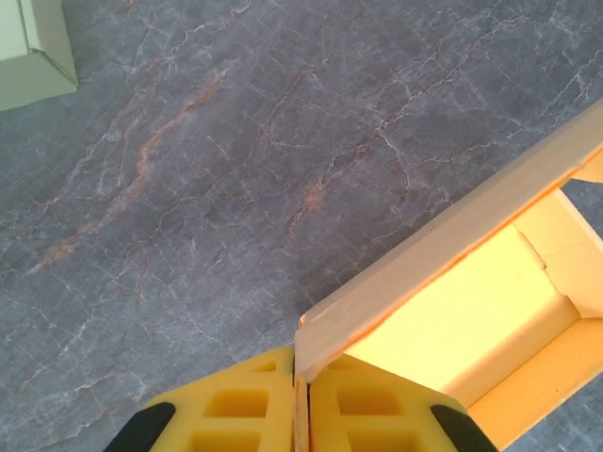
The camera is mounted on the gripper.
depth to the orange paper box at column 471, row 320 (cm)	20.9
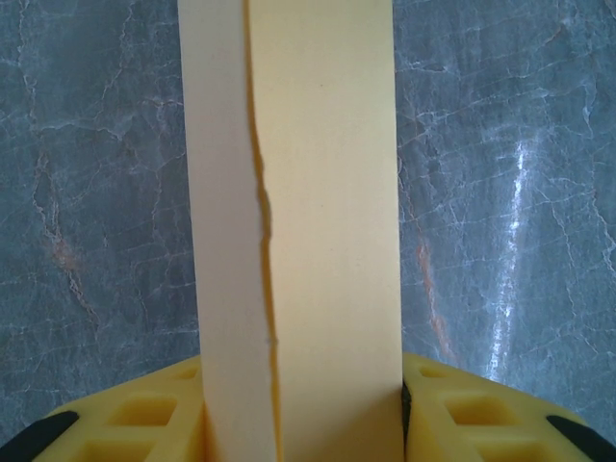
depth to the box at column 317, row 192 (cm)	7.6
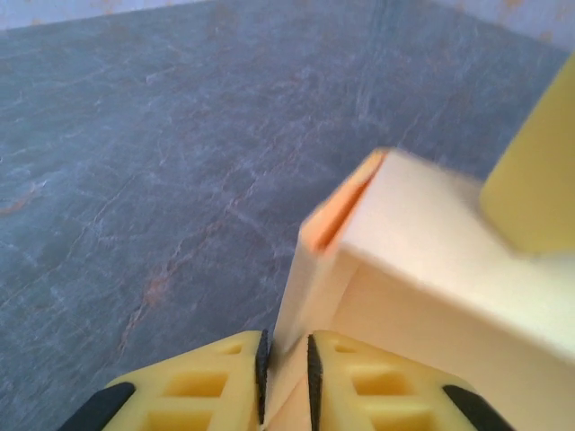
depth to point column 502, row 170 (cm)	6.8
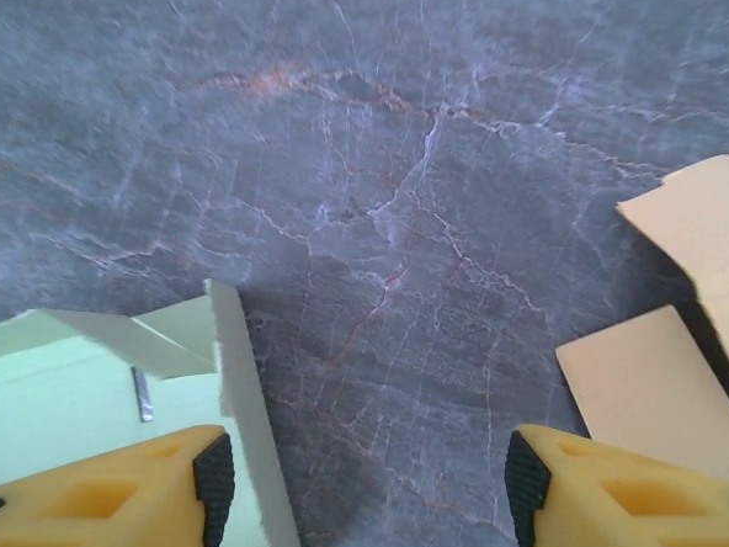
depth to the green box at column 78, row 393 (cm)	17.6
